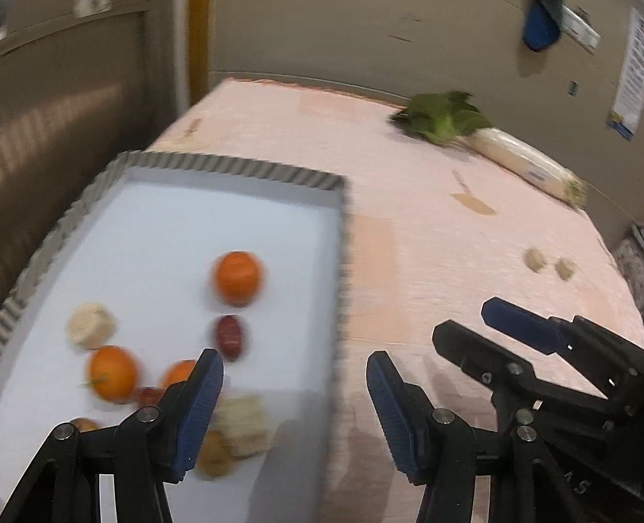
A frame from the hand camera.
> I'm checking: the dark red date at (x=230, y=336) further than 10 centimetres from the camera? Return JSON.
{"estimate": true}
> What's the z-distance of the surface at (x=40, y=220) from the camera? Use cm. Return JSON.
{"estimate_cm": 27.0}
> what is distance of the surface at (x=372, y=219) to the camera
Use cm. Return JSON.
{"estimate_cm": 29.0}
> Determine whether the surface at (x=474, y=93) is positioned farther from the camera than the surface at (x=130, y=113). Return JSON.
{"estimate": true}
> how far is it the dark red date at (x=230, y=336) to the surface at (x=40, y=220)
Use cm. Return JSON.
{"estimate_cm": 35.2}
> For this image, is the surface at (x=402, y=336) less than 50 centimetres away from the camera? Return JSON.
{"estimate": true}
